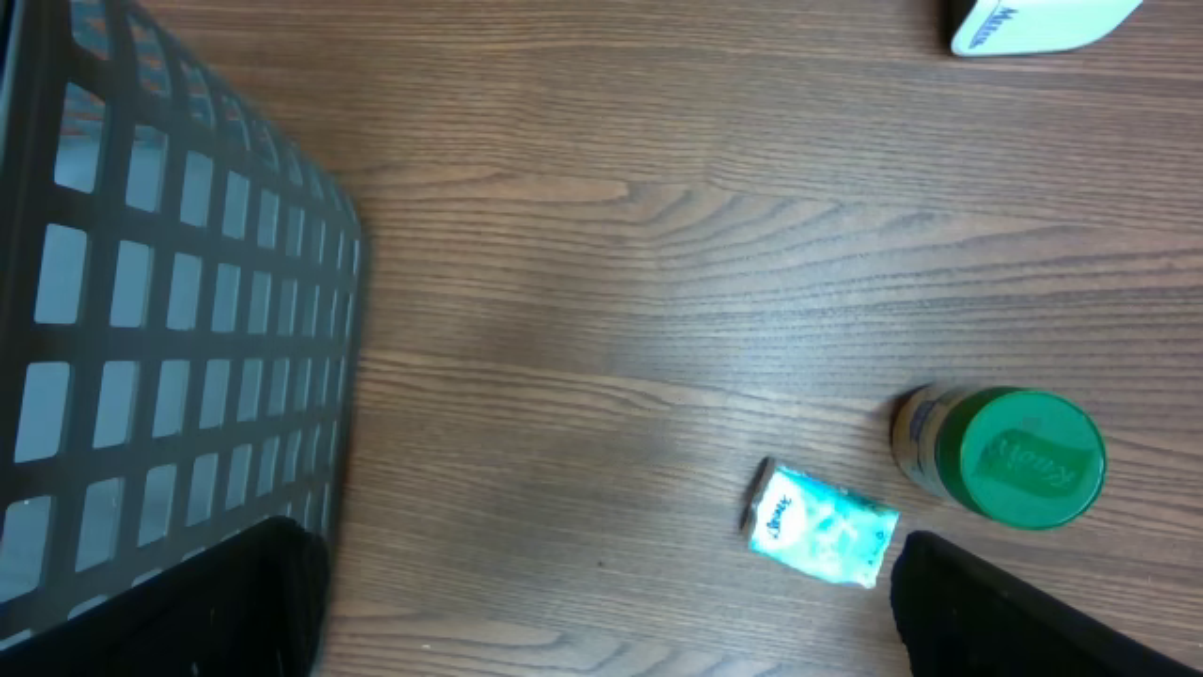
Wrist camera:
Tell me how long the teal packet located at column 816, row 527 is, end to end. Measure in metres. Maybe 0.075 m.
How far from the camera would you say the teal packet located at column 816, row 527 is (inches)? Roughly 13.5 in from the viewpoint.
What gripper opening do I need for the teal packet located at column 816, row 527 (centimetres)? Roughly 5.1 cm.
